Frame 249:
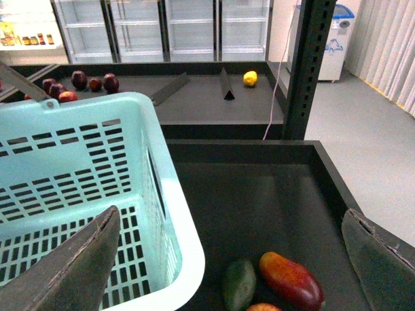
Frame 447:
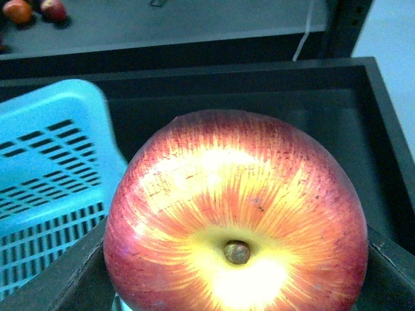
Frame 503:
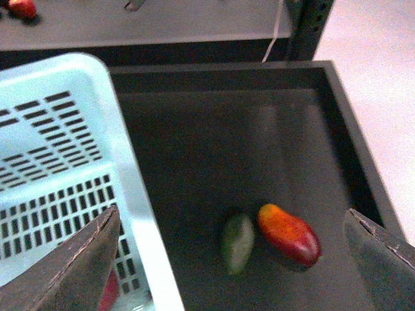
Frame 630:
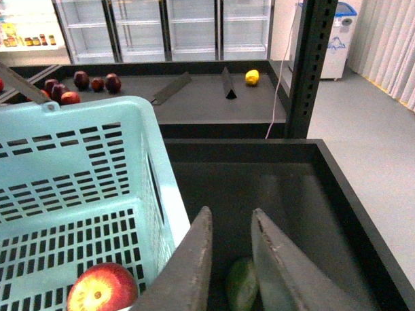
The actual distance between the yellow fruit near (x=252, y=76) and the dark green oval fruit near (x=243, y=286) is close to 41.8 in.
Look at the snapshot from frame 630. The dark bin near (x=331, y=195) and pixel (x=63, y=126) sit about 23.8 in from each other.
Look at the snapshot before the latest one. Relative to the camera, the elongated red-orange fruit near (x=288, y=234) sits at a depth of 17.7 in.
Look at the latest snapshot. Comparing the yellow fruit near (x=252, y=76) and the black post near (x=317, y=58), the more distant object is the yellow fruit.
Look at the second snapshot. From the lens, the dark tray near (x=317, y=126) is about 23.3 in away.
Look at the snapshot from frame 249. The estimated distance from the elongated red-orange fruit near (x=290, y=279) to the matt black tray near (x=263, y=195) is 10.9 in.
